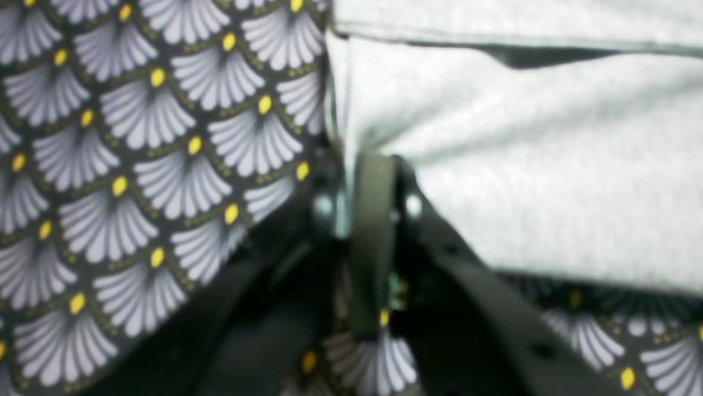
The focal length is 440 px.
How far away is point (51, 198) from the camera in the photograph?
0.149 meters

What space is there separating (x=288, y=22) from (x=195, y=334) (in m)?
0.127

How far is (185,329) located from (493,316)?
0.153 feet

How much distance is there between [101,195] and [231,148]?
0.046 metres

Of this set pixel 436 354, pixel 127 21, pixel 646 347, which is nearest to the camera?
pixel 436 354

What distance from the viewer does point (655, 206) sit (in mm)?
131

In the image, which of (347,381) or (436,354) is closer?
(436,354)

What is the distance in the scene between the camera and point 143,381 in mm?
55

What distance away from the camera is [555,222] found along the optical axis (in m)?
0.130

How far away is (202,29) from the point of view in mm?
159

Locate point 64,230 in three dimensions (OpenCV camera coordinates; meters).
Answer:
(-0.096, 0.011, 0.146)

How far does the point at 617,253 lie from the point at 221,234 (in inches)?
4.85

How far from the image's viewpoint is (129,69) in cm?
15.6

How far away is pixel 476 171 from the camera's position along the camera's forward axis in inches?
5.28

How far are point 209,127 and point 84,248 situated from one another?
57 mm

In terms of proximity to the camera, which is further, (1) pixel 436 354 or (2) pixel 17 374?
(2) pixel 17 374

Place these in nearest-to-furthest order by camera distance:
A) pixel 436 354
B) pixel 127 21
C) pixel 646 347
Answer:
pixel 436 354
pixel 646 347
pixel 127 21

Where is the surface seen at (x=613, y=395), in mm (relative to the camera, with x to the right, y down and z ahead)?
(34, 26, 56)

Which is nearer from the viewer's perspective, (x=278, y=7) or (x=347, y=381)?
(x=347, y=381)

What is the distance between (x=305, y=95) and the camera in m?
0.154

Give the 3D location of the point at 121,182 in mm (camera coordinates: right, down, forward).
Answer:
(-78, -5, 149)

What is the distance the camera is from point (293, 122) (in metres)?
0.153
